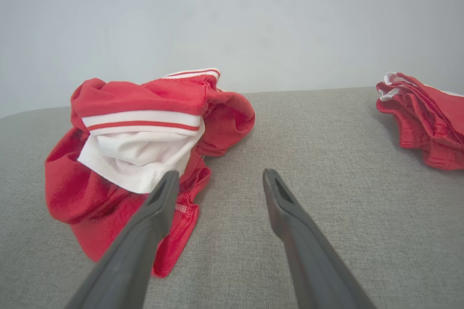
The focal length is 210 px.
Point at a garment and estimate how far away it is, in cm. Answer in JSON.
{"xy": [162, 122], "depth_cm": 16.4}
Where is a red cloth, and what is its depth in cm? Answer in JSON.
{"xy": [450, 127], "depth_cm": 19.0}
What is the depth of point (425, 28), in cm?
43.4
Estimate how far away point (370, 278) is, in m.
0.147
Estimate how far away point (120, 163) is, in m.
0.162
